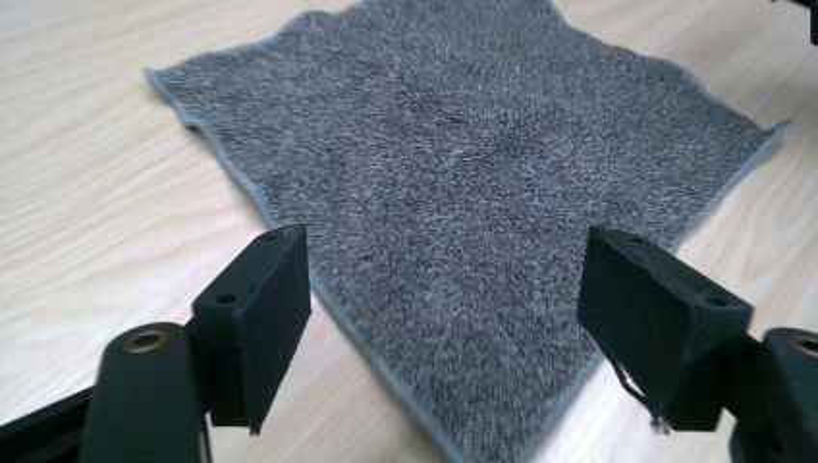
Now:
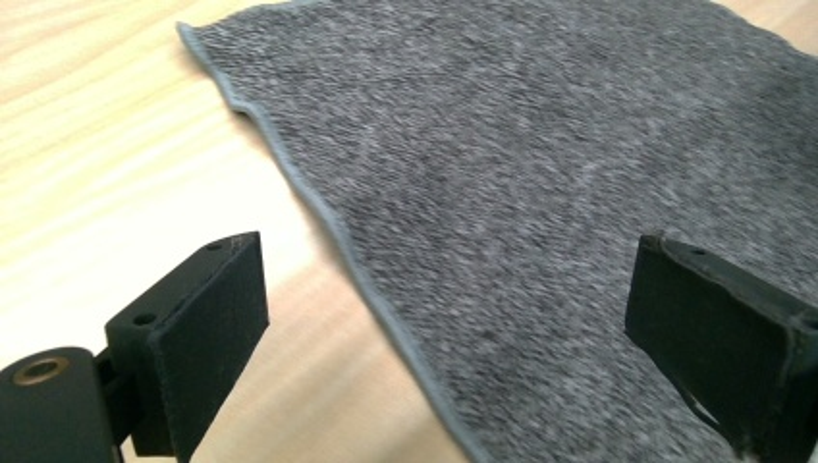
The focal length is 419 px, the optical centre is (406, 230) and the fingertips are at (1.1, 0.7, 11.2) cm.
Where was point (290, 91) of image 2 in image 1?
[230, 111]
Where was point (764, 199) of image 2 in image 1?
[604, 170]
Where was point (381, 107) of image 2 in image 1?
[298, 117]
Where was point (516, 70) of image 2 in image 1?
[396, 77]
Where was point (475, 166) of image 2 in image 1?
[367, 152]
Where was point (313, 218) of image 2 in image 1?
[240, 191]
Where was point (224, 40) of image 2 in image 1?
[180, 78]
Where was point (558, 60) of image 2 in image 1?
[437, 74]
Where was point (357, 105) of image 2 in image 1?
[281, 117]
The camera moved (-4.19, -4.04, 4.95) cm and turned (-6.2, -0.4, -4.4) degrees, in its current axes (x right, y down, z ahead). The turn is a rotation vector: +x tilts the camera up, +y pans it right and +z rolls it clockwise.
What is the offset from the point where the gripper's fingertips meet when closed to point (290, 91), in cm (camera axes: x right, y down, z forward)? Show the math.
In image 1: (230, 111)
Lens distortion: small
Corrected for the turn = (230, 111) rotated by (6.2, 0.4, 4.4) degrees = (238, 47)
Disparity in x = 238 - 290 = -52 px
Pixels from centre = 238 - 406 = -168 px
Depth = (focal length · move right - pixels from centre · move ahead) / disparity = (419 · (-4.19) - (-168) · 4.95) / (-52) = (-1755.61 - (-831.6)) / (-52) = -924.01 / (-52) = 17.8 cm
Right of the camera = (x - centre x) · depth / focal length = (290 - 406) · 17.8 / 419 = -4.9 cm
Down from the camera = (y - centre y) · depth / focal length = (91 - 230) · 17.8 / 419 = -5.9 cm
Offset = (right, down, depth) - fingertips = (-4.9, -5.9, 17.8) - (1.1, 0.7, 11.2) = (-6.0, -6.6, 6.6) cm
Between the fingers? no
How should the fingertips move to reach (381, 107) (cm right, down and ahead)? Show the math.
In image 1: (298, 117)
Lens distortion: small
Corrected for the turn = (298, 117) rotated by (6.2, 0.4, 4.4) degrees = (308, 59)
Disparity in x = 308 - 381 = -73 px
Pixels from centre = 308 - 406 = -98 px
Depth = (focal length · move right - pixels from centre · move ahead) / disparity = (419 · (-4.19) - (-98) · 4.95) / (-73) = (-1755.61 - (-485.1)) / (-73) = -1270.51 / (-73) = 17.4 cm
Right of the camera = (x - centre x) · depth / focal length = (381 - 406) · 17.4 / 419 = -1.0 cm
Down from the camera = (y - centre y) · depth / focal length = (107 - 230) · 17.4 / 419 = -5.1 cm
Offset = (right, down, depth) - fingertips = (-1.0, -5.1, 17.4) - (1.1, 0.7, 11.2) = (-2.1, -5.8, 6.2) cm
Between the fingers? no
